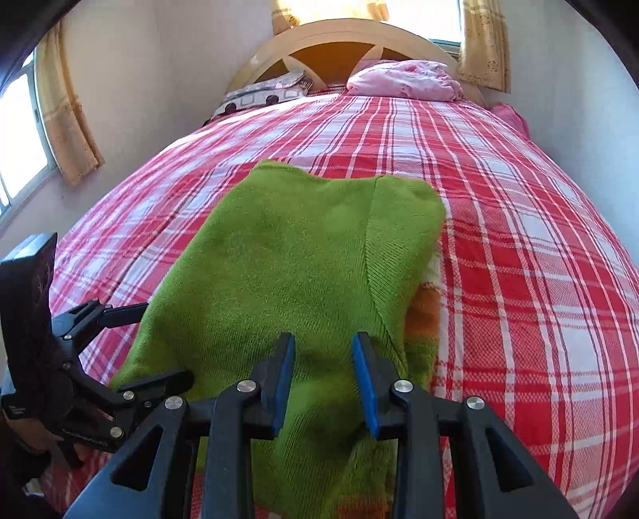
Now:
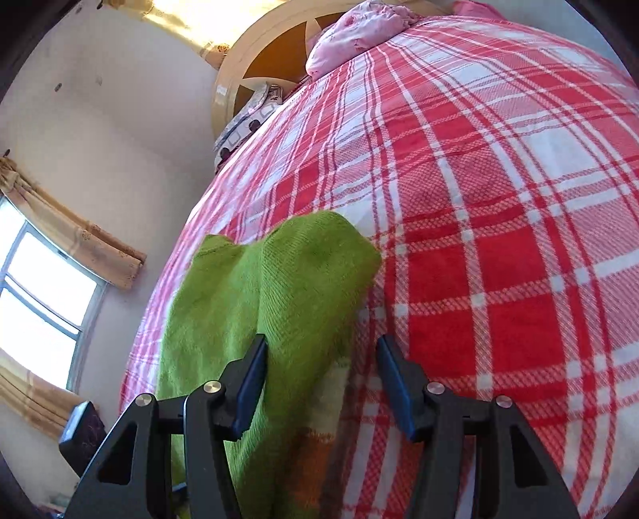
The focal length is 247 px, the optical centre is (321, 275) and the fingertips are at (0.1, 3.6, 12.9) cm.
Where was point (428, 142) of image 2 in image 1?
[467, 190]
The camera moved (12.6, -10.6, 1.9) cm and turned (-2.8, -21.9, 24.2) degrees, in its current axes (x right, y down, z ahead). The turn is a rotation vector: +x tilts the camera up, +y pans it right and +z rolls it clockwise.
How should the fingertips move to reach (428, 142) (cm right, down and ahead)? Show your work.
Same point in image 1: (467, 190)
Lens distortion: too large to triangulate
Estimated depth ≈ 16.7 cm
Right of the camera ≈ 8.8 cm
Down from the camera ≈ -10.9 cm
Offset = (right, down, depth) - fingertips = (8.8, -10.9, 16.7) - (0.1, 3.6, 12.9) = (8.7, -14.5, 3.8) cm
Is that point where the fingertips would close? no
